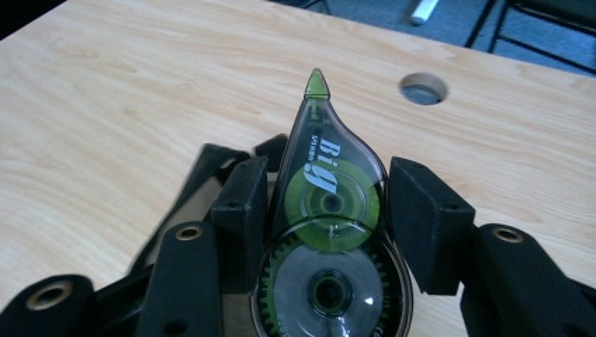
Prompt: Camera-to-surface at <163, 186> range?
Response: 27.8 cm

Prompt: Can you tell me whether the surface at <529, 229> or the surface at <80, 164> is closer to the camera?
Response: the surface at <529, 229>

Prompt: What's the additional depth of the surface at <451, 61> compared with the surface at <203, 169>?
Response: 13.8 cm

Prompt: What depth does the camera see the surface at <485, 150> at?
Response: 27.5 cm

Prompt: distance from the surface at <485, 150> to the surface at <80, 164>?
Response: 38.4 cm

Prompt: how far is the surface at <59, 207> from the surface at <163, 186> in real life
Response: 9.4 cm

